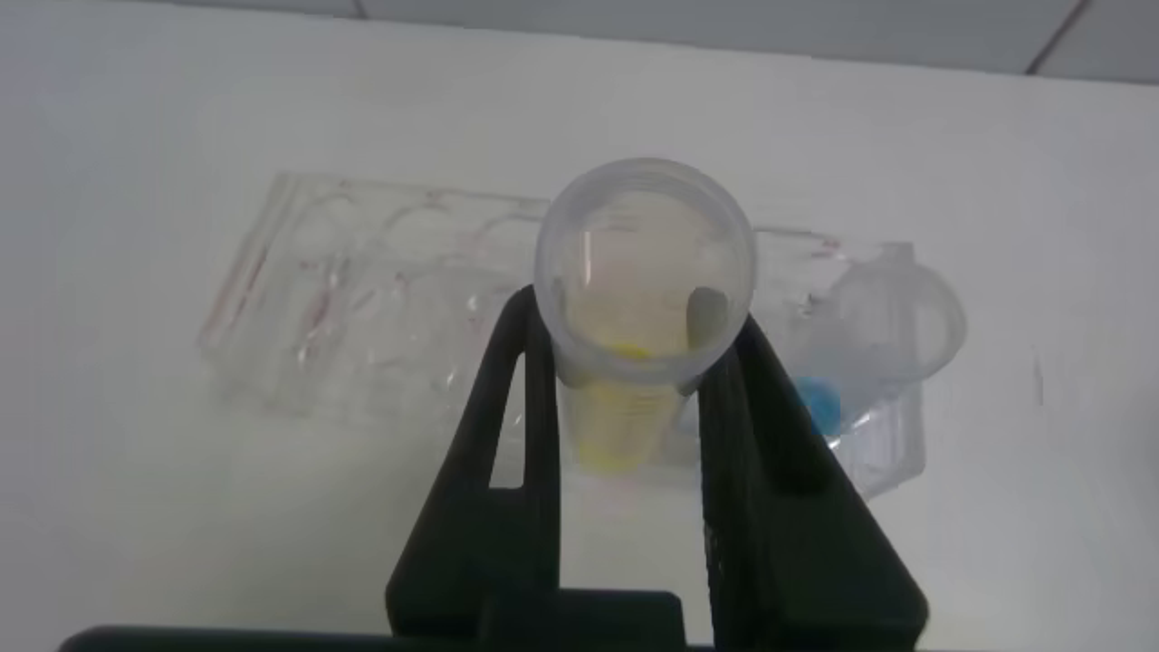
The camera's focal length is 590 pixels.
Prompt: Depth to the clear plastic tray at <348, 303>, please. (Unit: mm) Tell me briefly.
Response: Around 283mm.

